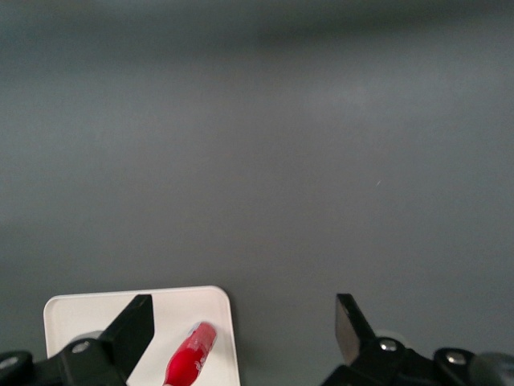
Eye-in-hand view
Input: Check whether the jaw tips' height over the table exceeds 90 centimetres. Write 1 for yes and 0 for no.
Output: 0
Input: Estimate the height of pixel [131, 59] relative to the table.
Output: About 0.0 centimetres
